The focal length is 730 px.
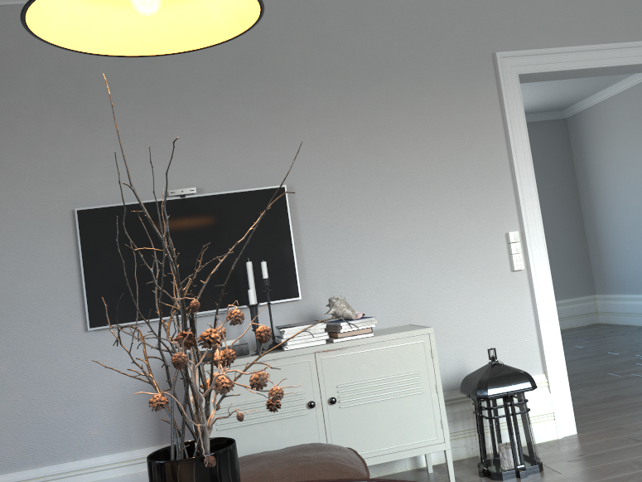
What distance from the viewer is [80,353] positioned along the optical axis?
3714mm

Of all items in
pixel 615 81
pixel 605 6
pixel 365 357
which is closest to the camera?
pixel 365 357

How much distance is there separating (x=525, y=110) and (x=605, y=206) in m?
1.51

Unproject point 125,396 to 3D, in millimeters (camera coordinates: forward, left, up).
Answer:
(3733, 966, -770)

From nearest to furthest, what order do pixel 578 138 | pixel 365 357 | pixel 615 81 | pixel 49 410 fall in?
pixel 365 357
pixel 49 410
pixel 615 81
pixel 578 138

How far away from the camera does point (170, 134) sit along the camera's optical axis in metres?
3.86

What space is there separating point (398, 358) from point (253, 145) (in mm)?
1369

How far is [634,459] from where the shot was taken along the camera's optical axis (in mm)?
3473

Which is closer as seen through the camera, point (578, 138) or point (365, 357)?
point (365, 357)

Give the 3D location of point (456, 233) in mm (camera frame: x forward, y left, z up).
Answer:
(4075, -759, 42)

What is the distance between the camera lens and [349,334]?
3.48 metres

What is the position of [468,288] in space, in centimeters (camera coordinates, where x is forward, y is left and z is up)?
(406, -82, -26)

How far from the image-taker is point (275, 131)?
12.9ft

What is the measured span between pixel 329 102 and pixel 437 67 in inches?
26.4

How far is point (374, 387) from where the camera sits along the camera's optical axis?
11.2 feet

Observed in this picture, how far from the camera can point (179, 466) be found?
1.44 metres

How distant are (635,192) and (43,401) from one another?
669cm

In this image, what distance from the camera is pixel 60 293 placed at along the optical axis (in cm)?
372

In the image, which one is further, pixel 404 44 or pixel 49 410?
pixel 404 44

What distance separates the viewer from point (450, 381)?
4005 millimetres

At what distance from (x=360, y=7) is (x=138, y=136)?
4.65 ft

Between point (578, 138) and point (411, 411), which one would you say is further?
point (578, 138)

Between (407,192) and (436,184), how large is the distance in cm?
18
